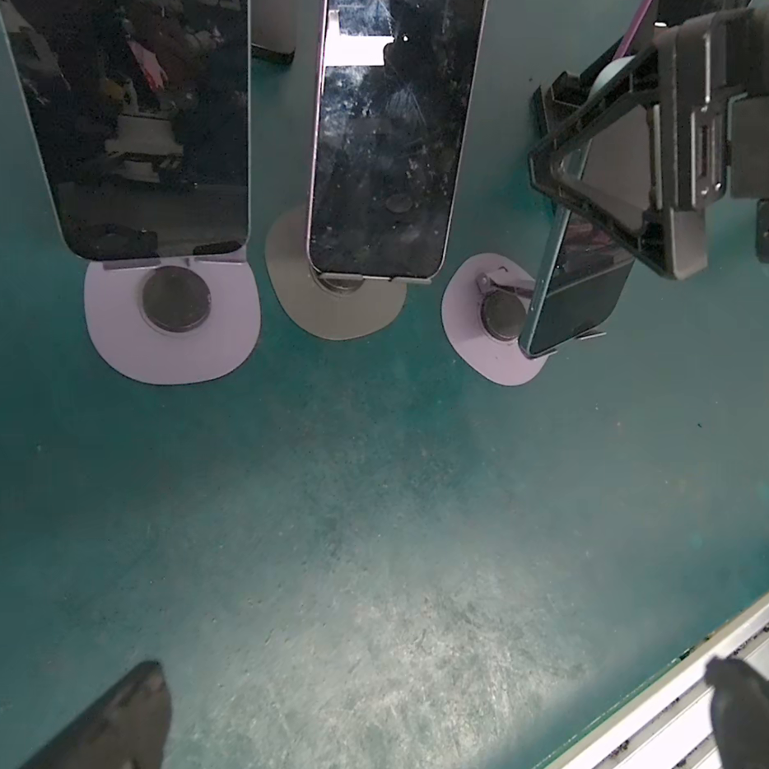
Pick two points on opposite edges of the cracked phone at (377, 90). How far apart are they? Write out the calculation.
Actual span: about 6.8 cm
Endpoints: (318, 87), (468, 96)
Span in pixels = sqrt((468 - 318)^2 + (96 - 87)^2) = 150 px
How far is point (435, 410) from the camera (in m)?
0.339
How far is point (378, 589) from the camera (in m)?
0.300
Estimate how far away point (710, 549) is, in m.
0.401
